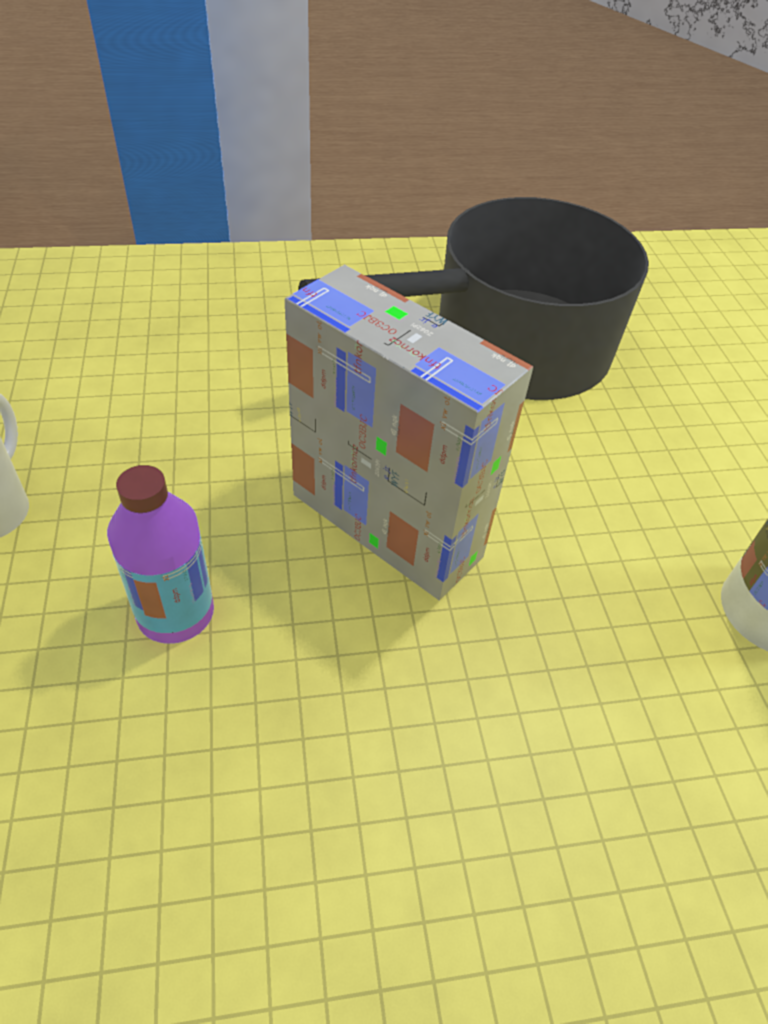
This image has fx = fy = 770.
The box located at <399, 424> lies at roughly 52 cm from the camera.
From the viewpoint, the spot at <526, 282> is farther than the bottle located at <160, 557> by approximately 40 cm.
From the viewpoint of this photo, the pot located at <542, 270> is 88 cm away.
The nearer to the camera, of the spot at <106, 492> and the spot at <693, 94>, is the spot at <106, 492>.
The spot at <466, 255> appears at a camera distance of 84 cm.
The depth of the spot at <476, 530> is 59 cm.
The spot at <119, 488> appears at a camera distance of 48 cm.
